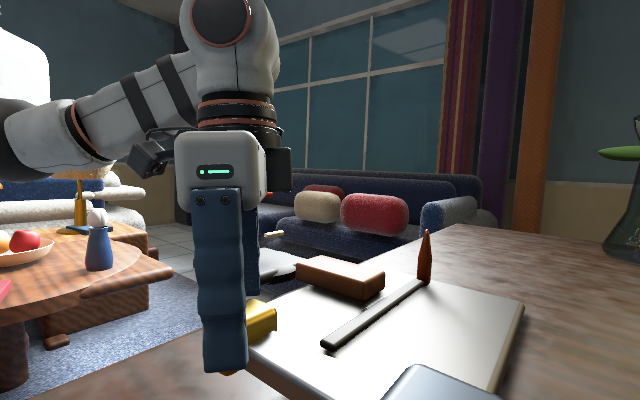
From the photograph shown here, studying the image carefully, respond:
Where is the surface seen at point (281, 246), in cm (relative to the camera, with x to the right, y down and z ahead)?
(-28.8, 34.8, 233.8)

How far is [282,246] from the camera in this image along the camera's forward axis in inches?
91.93

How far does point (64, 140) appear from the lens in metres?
0.290

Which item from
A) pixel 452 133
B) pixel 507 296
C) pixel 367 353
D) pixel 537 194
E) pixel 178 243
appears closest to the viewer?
pixel 367 353

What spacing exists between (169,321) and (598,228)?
9.487 ft

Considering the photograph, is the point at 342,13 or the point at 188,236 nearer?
the point at 342,13

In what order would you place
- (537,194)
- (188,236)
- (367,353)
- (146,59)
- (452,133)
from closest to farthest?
(367,353) → (537,194) → (452,133) → (188,236) → (146,59)

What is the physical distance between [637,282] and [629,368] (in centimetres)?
41.1

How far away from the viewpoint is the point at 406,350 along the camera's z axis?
0.322 m

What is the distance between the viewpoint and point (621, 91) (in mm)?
2059

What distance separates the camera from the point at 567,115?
7.337ft

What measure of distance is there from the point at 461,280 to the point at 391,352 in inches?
13.02

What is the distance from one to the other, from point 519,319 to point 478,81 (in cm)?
236.8

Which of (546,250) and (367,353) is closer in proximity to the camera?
(367,353)

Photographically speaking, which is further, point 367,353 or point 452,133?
point 452,133

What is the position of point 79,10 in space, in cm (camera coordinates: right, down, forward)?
(-307.4, -242.2, 398.9)

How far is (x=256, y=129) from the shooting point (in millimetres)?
236

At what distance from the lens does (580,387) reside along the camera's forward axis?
298mm

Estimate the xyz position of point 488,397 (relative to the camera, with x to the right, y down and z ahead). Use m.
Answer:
(0.090, 0.105, 0.166)

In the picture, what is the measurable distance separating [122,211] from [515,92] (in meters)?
3.114

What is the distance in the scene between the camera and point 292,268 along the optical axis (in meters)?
0.519

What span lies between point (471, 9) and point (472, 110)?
0.705 meters

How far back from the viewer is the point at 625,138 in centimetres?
205.9
